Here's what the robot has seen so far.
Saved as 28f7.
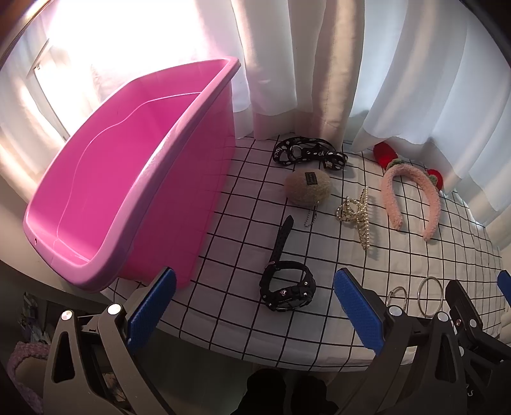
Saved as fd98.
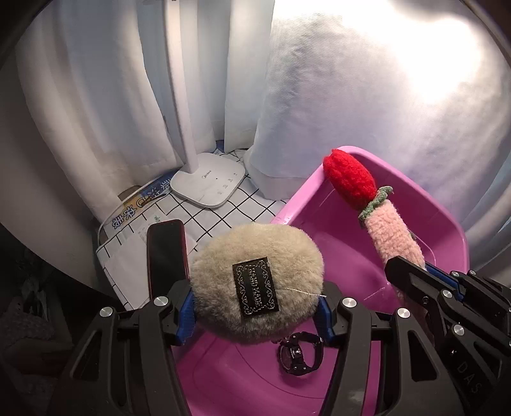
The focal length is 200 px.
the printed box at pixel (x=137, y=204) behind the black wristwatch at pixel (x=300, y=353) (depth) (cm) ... 17.4
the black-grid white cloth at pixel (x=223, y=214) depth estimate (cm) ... 37.5
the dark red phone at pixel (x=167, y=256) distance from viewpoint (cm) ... 31.5
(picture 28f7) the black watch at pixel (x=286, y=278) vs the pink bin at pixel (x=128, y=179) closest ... black watch
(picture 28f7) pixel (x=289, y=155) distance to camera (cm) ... 33.7
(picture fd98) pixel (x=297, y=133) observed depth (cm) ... 26.1
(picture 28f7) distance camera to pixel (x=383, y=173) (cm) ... 33.0
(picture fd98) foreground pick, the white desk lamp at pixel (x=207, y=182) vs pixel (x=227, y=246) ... pixel (x=227, y=246)
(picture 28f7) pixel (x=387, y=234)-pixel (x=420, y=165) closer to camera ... pixel (x=387, y=234)
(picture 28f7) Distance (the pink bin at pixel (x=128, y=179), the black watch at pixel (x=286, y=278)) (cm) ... 35.0
